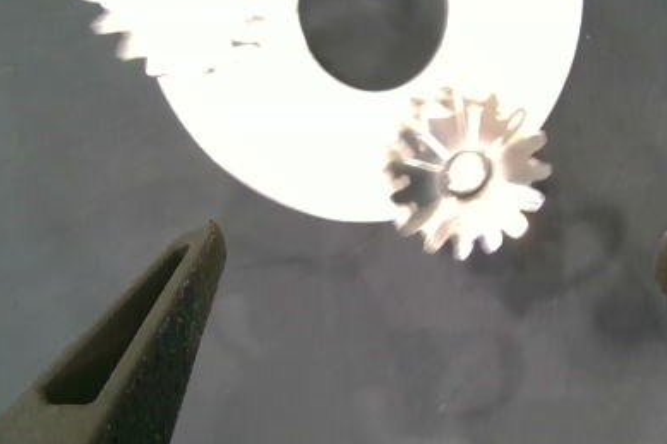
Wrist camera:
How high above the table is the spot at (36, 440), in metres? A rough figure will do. Its height is 0.14 meters.
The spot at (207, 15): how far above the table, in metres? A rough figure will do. It's 0.02 meters up.
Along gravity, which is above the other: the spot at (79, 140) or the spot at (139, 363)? The spot at (139, 363) is higher.
